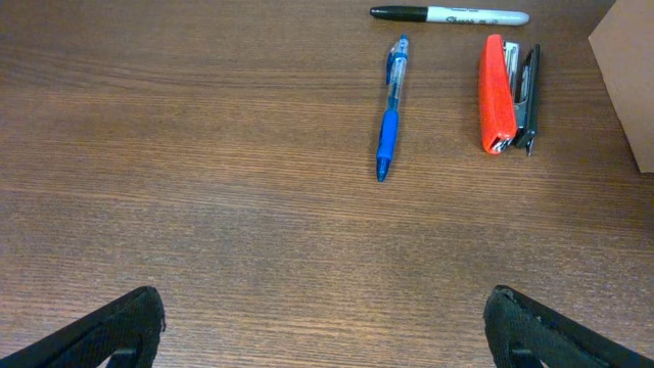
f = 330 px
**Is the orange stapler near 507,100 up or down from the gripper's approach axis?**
up

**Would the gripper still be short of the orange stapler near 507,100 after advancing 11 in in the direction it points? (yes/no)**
no

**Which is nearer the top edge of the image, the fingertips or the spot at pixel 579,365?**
the fingertips

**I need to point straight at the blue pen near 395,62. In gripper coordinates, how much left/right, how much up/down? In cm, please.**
5.5 cm to the right, 4.3 cm up

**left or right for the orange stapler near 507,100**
right

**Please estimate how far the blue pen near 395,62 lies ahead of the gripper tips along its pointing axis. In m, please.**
around 0.213 m

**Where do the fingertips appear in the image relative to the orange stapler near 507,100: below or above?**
below

